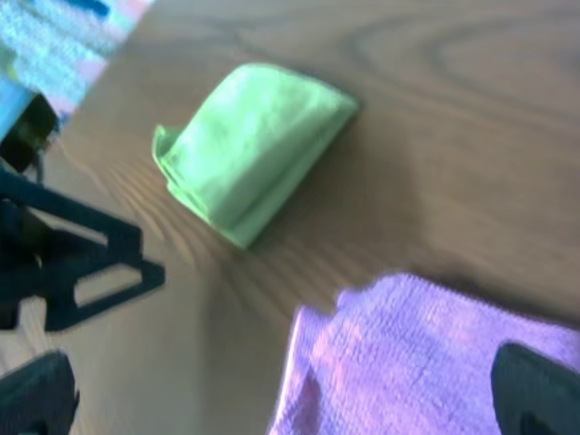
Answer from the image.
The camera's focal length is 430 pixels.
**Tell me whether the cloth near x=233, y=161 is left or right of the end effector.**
left

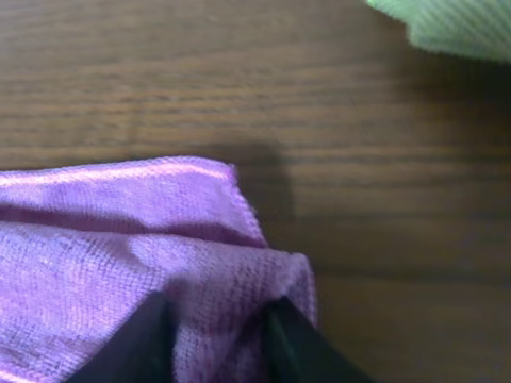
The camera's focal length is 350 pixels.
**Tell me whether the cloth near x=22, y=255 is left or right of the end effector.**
left

